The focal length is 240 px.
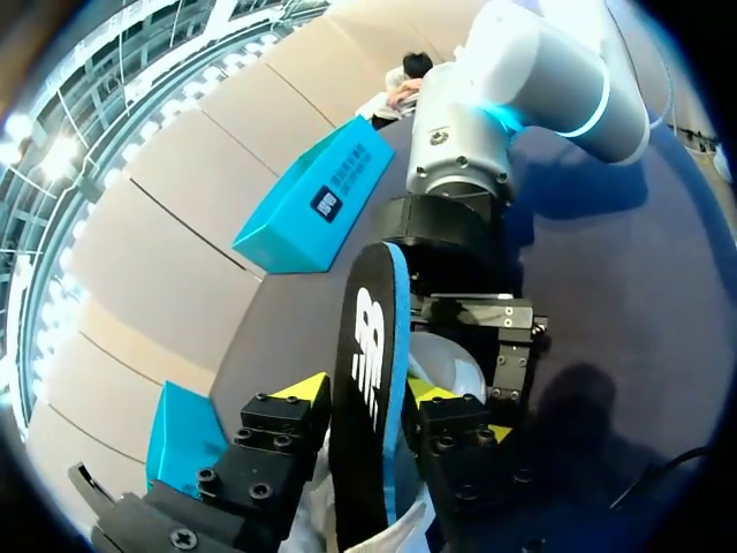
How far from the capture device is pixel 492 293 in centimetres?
14.0

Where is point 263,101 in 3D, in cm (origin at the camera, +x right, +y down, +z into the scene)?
(-92.3, -160.8, 158.4)

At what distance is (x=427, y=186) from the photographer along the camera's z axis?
0.580ft

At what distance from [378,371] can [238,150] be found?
209.4 cm

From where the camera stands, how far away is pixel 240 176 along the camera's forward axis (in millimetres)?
1591

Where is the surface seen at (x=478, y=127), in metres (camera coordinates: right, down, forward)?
(0.088, -0.123, 0.149)

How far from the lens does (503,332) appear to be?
123 mm

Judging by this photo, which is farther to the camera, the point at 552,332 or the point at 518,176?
the point at 518,176

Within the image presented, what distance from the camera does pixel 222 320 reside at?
5.096ft

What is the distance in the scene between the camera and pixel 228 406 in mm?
423

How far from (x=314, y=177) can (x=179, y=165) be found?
64.68 inches

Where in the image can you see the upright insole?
(372,327)

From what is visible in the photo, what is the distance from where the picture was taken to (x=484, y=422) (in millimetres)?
68

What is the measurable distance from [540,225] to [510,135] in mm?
99

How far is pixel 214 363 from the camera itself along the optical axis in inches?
59.50

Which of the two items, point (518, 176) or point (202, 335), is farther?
point (202, 335)

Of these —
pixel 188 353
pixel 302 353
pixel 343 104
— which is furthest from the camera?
pixel 343 104
